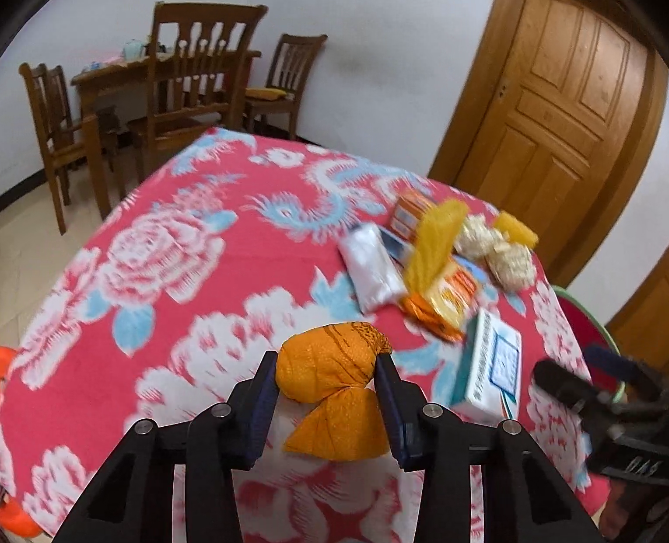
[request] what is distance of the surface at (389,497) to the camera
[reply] 10.5 cm
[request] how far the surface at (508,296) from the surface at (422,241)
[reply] 17.2 cm
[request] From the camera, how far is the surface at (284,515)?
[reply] 8.9 cm
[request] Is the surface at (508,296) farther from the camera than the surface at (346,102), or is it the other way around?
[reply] the surface at (346,102)
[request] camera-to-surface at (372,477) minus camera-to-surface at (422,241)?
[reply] -6.1 cm
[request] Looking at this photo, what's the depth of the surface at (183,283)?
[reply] 17.4 cm
